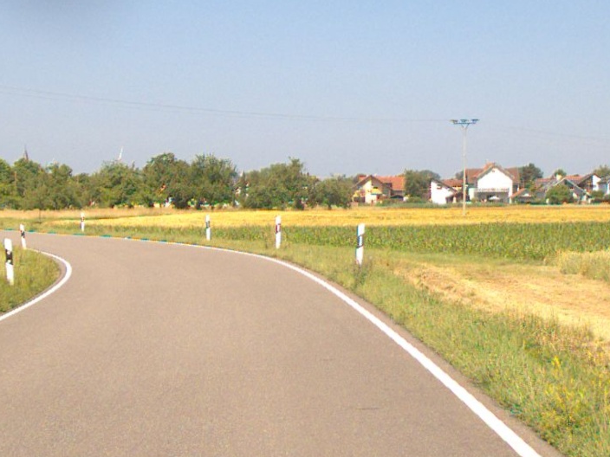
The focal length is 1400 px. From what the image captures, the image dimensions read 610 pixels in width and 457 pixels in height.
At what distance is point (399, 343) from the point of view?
14909 millimetres

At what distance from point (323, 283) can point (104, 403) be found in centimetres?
1498

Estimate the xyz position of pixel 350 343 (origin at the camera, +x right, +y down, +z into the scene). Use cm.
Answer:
(49, 118, 1518)

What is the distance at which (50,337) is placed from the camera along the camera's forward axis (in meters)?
17.4

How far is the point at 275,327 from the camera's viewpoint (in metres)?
17.3

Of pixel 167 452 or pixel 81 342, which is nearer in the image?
pixel 167 452

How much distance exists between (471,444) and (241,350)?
6.26 meters

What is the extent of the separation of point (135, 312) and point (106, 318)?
0.77 m

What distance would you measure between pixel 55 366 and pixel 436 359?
3.81m

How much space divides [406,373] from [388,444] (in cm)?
364

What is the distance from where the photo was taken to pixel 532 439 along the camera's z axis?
885 cm

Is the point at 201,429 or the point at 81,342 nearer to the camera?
the point at 201,429

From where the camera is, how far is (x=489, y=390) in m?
11.1

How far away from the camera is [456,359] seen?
1323 cm

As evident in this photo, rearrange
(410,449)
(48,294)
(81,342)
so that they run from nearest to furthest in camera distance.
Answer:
(410,449) → (81,342) → (48,294)

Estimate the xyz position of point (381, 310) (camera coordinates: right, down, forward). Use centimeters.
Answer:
(105, 108, 1924)

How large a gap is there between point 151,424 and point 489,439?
7.97 ft

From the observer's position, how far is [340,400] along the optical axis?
10.8 meters

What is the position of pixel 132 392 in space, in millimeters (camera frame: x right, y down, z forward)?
(-1433, 1294, 11621)

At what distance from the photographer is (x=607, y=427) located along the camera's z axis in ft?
27.3

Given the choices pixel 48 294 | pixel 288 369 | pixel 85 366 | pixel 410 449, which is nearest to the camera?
pixel 410 449

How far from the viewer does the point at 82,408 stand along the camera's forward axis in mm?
10757

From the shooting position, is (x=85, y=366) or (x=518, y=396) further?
(x=85, y=366)
